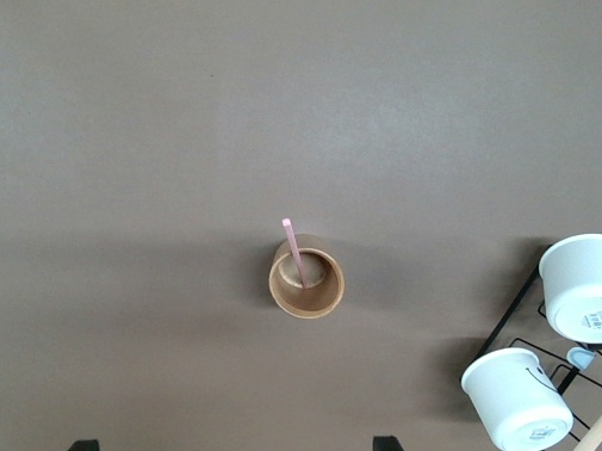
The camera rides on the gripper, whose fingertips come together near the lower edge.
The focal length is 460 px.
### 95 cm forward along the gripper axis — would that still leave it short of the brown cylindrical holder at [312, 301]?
nope

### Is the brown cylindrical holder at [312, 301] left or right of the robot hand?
right

